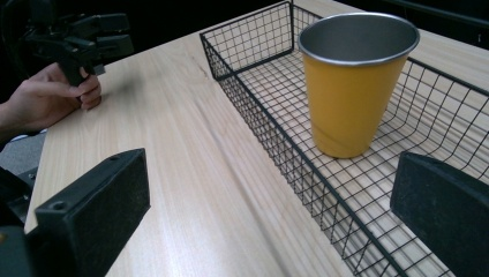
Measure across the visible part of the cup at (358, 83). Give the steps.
Actual span: about 7.4 cm
Opposite edges: (302, 57), (389, 98)
Span in pixels = sqrt((389 - 302)^2 + (98 - 57)^2) = 96 px
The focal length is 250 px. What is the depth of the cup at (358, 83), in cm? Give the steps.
Depth = focal length * actual span / span in pixels = 250 * 7.4 / 96 = 19.3 cm
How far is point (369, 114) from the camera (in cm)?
20.1
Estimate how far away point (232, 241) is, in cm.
21.5
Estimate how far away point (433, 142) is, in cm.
24.8
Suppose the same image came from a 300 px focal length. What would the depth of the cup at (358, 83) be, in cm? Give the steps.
Depth = focal length * actual span / span in pixels = 300 * 7.4 / 96 = 23.1 cm
